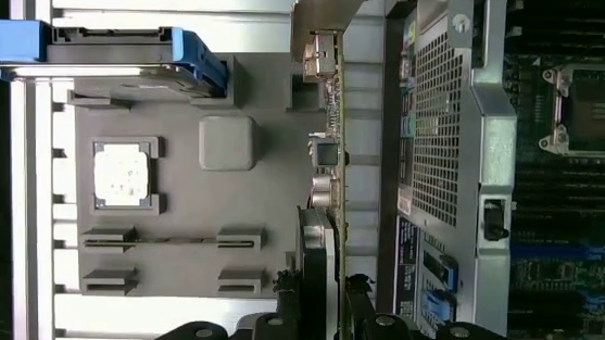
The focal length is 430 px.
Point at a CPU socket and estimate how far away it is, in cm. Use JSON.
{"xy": [599, 102], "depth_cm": 34.7}
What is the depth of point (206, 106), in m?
0.342
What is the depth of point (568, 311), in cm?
35.8
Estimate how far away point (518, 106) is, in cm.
34.4
